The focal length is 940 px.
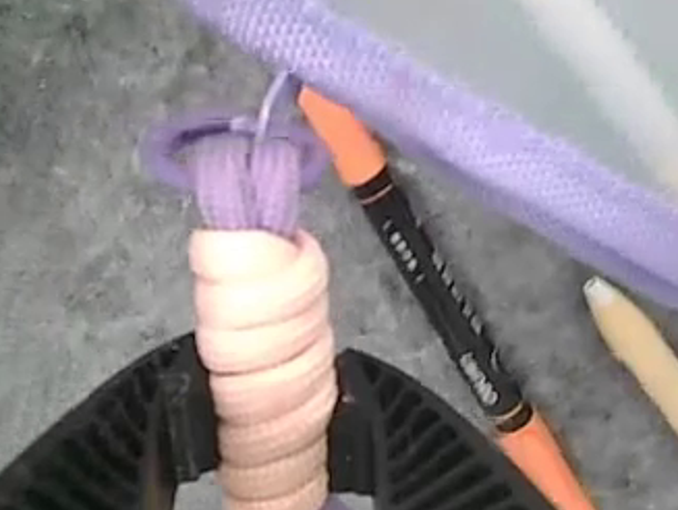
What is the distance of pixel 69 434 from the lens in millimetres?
108

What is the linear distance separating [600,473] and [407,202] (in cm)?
9.8

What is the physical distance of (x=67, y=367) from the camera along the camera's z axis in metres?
0.24

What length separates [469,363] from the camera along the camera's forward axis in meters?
0.24

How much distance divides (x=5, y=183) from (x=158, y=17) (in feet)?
0.18

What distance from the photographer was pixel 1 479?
10.0cm

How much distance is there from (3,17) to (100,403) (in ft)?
0.42

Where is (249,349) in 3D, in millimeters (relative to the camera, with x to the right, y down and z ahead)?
(-12, 12, 124)

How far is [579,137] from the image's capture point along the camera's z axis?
22.4 cm

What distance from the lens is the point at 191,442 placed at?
0.12 meters

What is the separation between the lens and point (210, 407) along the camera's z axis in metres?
0.13

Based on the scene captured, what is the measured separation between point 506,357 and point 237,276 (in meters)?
0.14

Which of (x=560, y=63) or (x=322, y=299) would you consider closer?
(x=322, y=299)

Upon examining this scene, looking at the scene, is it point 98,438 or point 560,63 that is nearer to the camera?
point 98,438

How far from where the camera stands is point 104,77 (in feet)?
0.71

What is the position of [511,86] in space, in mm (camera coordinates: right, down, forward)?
(40, -39, 219)

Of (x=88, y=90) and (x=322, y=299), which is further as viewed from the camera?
(x=88, y=90)

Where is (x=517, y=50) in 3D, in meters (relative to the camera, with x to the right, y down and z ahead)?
(0.041, -0.047, 0.216)

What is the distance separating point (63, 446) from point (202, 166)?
4.2 centimetres

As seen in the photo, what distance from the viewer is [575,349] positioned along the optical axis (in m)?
0.25

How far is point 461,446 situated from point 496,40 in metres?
0.13
